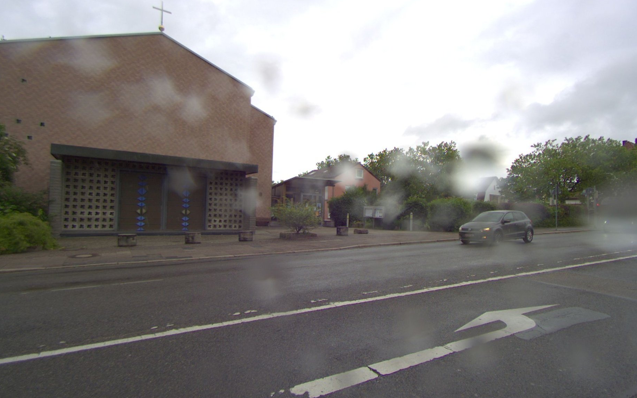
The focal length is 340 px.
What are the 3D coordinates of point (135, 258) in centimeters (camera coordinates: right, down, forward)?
(-526, 164, 991)

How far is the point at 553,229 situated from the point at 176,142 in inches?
994

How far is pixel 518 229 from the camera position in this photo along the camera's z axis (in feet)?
49.9

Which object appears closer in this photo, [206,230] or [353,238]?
[353,238]

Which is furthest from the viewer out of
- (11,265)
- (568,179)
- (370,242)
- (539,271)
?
(568,179)

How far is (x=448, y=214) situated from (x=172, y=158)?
16520 millimetres

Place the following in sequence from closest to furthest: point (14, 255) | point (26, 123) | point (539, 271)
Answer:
point (539, 271) < point (14, 255) < point (26, 123)

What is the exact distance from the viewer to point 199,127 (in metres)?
23.2

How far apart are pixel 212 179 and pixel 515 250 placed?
1573 cm

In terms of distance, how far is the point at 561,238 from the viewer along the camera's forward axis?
15446 millimetres

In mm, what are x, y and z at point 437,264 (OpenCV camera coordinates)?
(2914, 1533, 8305)

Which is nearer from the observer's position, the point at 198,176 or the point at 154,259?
the point at 154,259

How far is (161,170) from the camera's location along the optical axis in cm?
1860

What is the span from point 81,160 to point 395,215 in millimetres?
19748

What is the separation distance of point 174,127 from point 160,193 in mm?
5587

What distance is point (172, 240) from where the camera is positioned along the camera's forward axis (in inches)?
530

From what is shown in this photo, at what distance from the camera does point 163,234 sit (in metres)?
16.4

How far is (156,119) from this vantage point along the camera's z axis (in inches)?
859

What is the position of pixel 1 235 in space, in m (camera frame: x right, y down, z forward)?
(-9.48, 1.06, 10.35)

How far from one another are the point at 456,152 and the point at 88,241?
6242 cm

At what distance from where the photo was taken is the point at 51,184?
597 inches

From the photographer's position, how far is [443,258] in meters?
9.40

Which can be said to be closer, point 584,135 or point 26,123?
point 26,123
